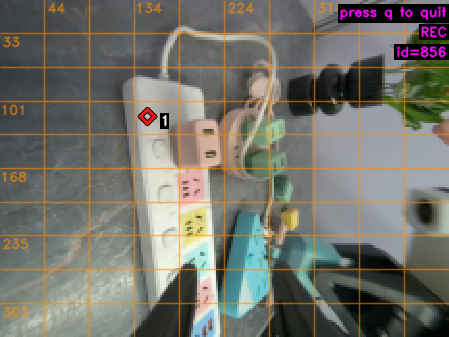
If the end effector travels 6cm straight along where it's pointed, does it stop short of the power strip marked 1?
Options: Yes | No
Yes
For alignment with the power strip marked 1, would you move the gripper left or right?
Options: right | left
left
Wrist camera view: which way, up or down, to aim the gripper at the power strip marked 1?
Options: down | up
up
